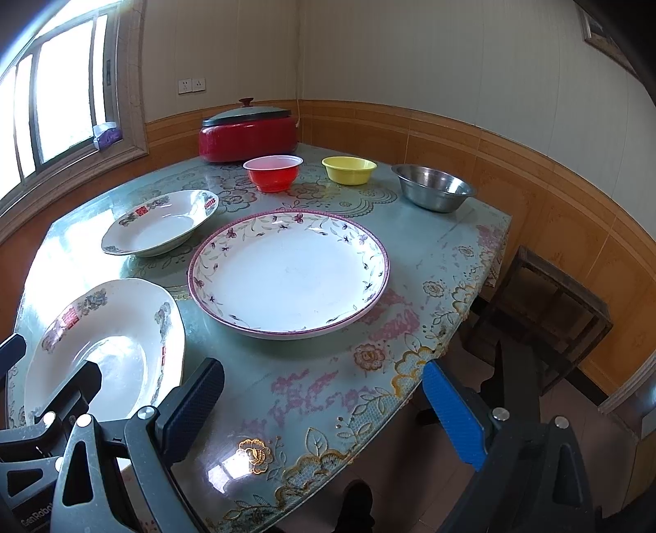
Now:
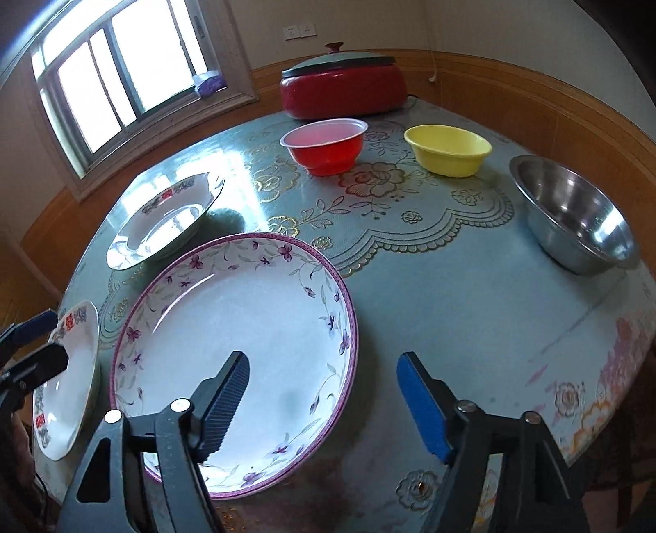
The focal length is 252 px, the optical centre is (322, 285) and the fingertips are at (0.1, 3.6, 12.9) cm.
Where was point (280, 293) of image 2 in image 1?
[304, 239]
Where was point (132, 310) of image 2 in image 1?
[191, 266]
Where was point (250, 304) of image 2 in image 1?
[287, 247]
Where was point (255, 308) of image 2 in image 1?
[292, 248]
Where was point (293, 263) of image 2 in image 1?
[305, 223]
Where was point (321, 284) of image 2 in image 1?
[330, 227]
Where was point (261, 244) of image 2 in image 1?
[279, 217]
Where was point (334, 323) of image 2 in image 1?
[349, 238]
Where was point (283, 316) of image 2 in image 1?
[313, 248]
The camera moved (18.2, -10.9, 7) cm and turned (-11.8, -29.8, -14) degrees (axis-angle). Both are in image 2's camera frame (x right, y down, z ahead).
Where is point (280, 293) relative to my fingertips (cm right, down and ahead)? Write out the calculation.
In image 1: (304, 239)
Lens distortion: small
With the camera's turn undone = (304, 239) rotated by (11.8, 29.8, 14) degrees = (468, 187)
Disparity in x = 468 − 280 = 188 px
Pixels from centre = 468 − 322 = 146 px
Depth = (focal length × move right − pixels from centre × move ahead) / disparity = (252 × 18.2 − 146 × 7) / 188 = (4586.4 − 1022) / 188 = 3564.4 / 188 = 19.0 cm
Right of the camera = (x − centre x) × depth / focal length = (280 − 322) × 19.0 / 252 = -3.2 cm
Down from the camera = (y − centre y) × depth / focal length = (293 − 285) × 19.0 / 252 = 0.6 cm
Offset = (right, down, depth) − fingertips = (-3.2, 0.6, 19.0) − (0.1, 3.6, 12.9) = (-3.3, -3.0, 6.1) cm
Between the fingers? no
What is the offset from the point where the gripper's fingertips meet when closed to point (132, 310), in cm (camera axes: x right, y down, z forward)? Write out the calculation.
In image 1: (191, 266)
Lens distortion: too large to triangulate
Depth by eye ≈ 18.1 cm
Right of the camera ≈ -17.3 cm
Down from the camera ≈ 2.3 cm
Offset = (right, down, depth) − fingertips = (-17.3, 2.3, 18.1) − (0.1, 3.6, 12.9) = (-17.4, -1.3, 5.2) cm
Between the fingers? no
